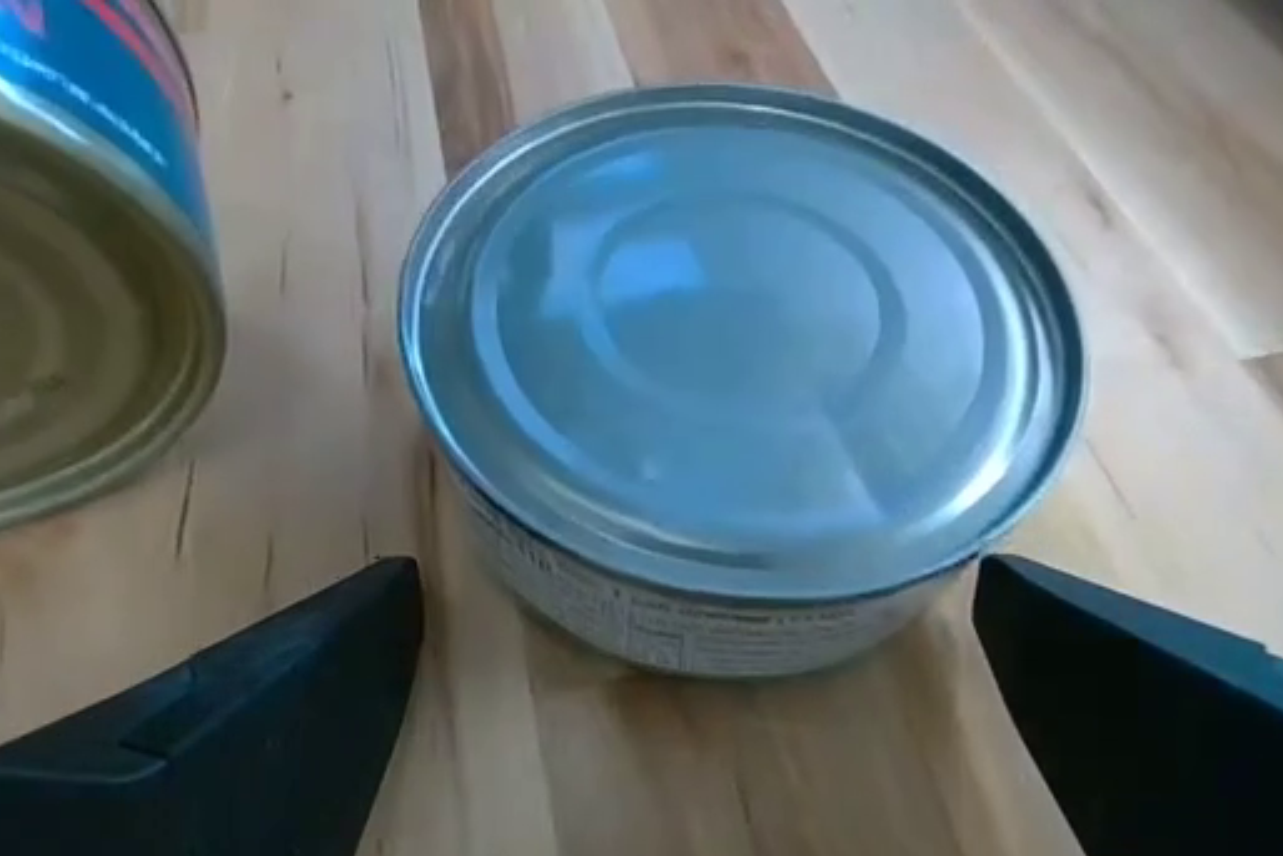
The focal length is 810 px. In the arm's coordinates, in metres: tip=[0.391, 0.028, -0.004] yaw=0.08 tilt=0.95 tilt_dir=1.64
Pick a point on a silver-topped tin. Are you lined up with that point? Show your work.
Silver-topped tin: pixel (747, 375)
Where the gripper would land if lowered straight down: (707, 586)
Gap right in the image ≈ 0.003 m
Gap up in the image ≈ 0.015 m
Image right, in the arm's axes = (cos(yaw), sin(yaw)) = (cos(0.08), sin(0.08)) = (0.997, 0.080)
Image up, in the arm's axes = (-sin(yaw), cos(yaw)) = (-0.080, 0.997)
Move = gap right * image right + gap up * image up = 0.003 * (0.997, 0.080) + 0.015 * (-0.080, 0.997) = (0.002, 0.015) m
New position = tip + move = (0.391, 0.028) + (0.002, 0.015) = (0.393, 0.043) m
Distance to move = sqrt(0.002^2 + 0.015^2) = 0.015 m
Lined up (within 0.02 m)? 0.015 < 0.02, so yes
